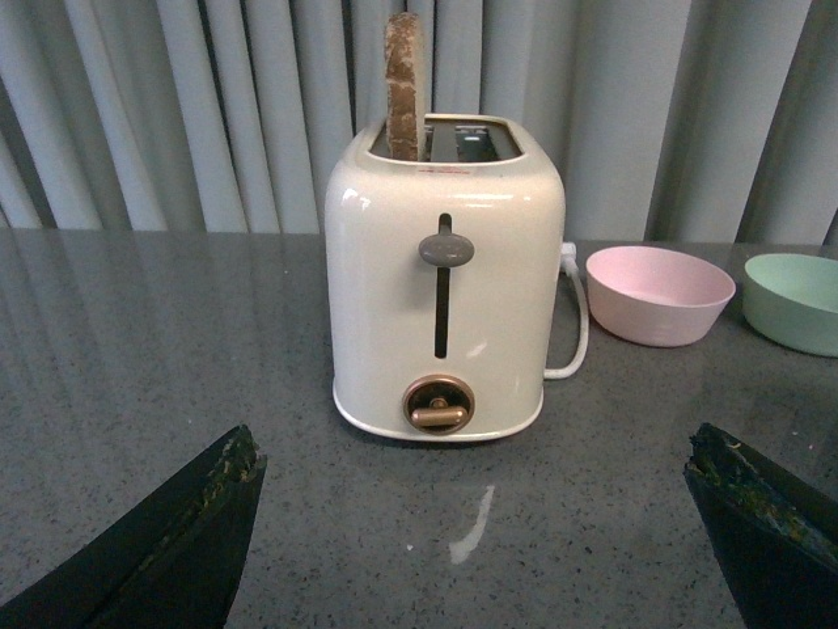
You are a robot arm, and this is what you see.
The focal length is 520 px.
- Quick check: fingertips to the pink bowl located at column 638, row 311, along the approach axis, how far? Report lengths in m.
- Approximately 0.267 m.
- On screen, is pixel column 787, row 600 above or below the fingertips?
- Below.
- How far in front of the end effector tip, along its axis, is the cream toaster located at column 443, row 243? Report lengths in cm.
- Approximately 12.5 cm.
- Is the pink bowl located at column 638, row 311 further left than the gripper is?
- Nope.
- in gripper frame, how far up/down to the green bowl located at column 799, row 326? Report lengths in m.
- Down 0.132 m.
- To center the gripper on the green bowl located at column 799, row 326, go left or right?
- Right.
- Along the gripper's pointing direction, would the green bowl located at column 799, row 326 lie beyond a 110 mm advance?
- Yep.
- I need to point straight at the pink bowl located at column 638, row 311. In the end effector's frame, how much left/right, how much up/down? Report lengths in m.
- Right 0.157 m, down 0.120 m.
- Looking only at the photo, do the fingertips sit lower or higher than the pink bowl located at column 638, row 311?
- Lower.
